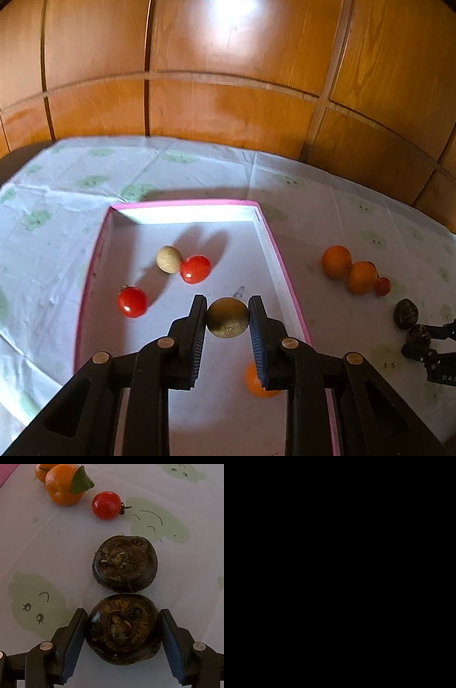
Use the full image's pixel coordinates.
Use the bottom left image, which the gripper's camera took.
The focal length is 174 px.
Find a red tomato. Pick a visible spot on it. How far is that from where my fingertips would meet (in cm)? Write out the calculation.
Where the fingertips would meet: pixel (123, 614), depth ≈ 12.9 cm
Red tomato: pixel (107, 505), depth ≈ 13.7 cm
Forward = object depth − fingertip depth = 13.7 − 12.9 = 0.8 cm
Right of the fingertips ≈ -1.4 cm
Down from the fingertips ≈ -8.7 cm
Total distance = √(forward² + right² + down²) = √(0.8² + (-1.4)² + (-8.7)²) = 8.8 cm
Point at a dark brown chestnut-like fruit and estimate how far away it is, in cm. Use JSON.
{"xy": [123, 629], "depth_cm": 9.4}
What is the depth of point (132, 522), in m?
0.15
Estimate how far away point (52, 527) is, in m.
0.15
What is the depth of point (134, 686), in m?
0.10
